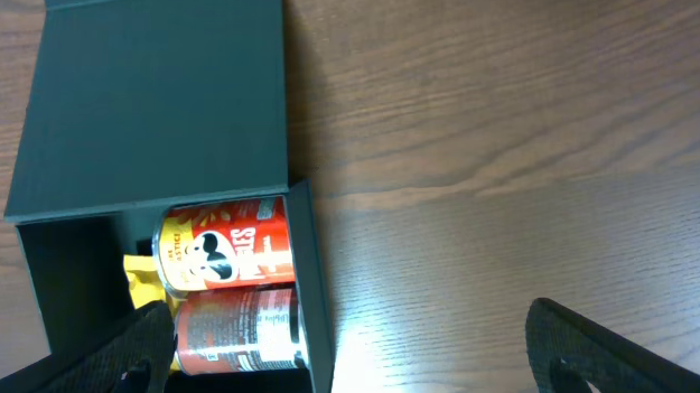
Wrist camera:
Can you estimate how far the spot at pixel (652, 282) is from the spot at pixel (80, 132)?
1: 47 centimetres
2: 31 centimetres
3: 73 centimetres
1
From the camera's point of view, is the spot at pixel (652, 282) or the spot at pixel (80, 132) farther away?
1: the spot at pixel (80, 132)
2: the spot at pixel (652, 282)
2
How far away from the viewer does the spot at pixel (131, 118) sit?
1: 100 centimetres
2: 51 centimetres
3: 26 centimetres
3
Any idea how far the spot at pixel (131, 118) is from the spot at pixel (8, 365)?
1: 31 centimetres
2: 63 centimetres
1
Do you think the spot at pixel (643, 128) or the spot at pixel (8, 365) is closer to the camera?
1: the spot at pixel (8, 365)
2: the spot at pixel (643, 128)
2
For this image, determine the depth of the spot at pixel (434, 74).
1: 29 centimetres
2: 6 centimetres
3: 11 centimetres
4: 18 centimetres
1
